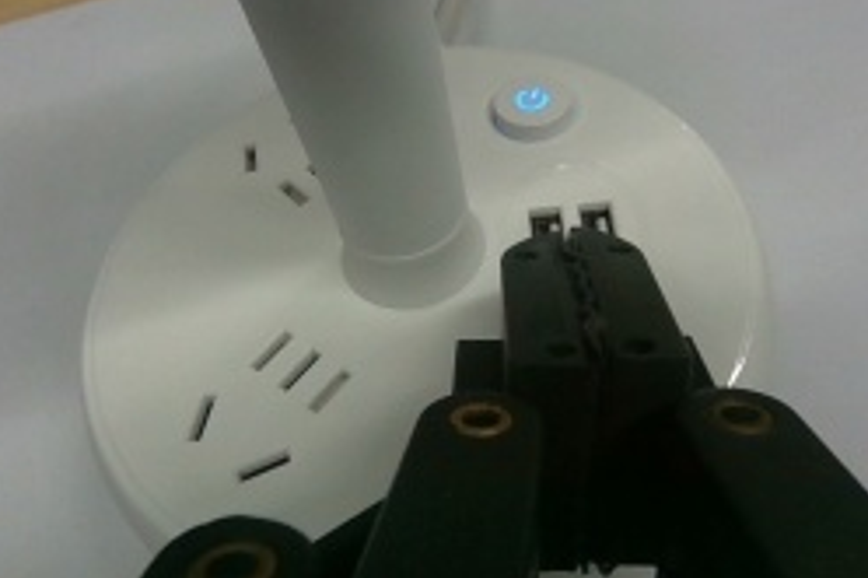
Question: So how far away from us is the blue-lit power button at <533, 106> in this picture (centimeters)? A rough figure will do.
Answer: ~15 cm

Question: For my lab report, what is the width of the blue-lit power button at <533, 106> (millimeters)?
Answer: ~15 mm

